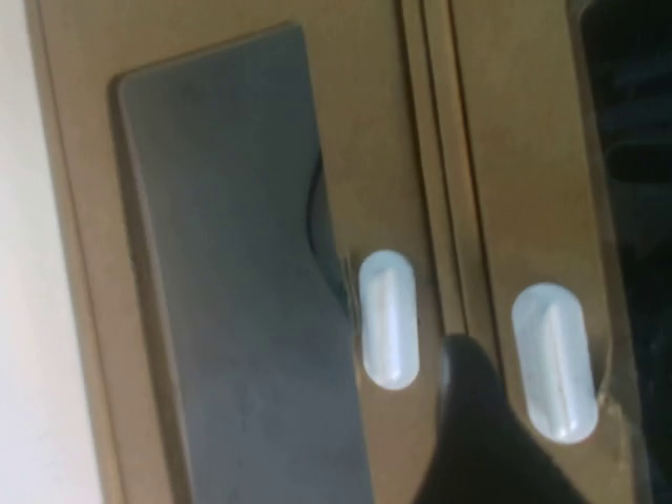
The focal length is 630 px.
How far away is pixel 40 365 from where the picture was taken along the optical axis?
0.229 m

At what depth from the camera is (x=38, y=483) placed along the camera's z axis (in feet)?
0.726

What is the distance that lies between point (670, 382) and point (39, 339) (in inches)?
7.99

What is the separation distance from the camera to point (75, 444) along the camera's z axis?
236 millimetres

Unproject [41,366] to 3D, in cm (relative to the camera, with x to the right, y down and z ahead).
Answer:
(-10.3, 3.9, 23.0)

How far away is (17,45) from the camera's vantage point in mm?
239

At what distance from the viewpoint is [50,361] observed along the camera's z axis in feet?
0.764

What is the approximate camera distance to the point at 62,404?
23.4 cm

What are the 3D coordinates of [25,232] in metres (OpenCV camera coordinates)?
(-0.109, -0.010, 0.232)

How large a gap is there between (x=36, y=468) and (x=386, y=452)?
0.212m

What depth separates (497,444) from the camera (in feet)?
0.152

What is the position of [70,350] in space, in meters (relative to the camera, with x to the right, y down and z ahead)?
(-0.096, 0.034, 0.240)

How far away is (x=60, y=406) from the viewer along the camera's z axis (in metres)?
0.233

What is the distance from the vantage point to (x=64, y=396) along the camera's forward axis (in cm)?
23.5
